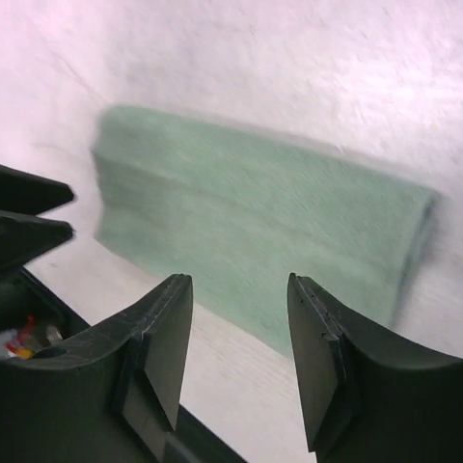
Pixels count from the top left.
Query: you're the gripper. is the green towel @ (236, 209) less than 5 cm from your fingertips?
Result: No.
